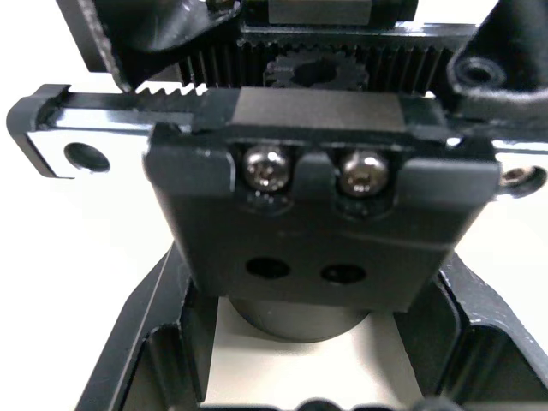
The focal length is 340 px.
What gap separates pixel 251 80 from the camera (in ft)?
0.21

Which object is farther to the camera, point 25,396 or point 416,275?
point 25,396

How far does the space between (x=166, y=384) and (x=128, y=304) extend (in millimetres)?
16

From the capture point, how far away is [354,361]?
0.08m

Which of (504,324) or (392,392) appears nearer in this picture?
(504,324)

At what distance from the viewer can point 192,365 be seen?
0.202 ft

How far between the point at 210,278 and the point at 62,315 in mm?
60

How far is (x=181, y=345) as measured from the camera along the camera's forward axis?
59 millimetres

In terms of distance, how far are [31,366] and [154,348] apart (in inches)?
1.86

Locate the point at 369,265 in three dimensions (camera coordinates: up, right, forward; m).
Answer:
(-0.009, 0.014, 0.048)

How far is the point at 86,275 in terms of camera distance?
0.309ft

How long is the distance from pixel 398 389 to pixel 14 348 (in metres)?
0.09

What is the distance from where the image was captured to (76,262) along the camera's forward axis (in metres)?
0.10

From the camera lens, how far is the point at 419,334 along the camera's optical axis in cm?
6.8

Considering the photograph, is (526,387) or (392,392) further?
(392,392)

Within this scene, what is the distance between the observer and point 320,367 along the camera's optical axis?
8.0 centimetres

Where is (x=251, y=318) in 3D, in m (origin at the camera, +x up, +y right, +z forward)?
(-0.027, -0.005, 0.080)

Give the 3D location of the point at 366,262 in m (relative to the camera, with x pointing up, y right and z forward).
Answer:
(-0.008, 0.013, 0.048)

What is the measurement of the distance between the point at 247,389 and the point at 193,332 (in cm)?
2.7

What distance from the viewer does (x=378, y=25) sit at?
0.06 m
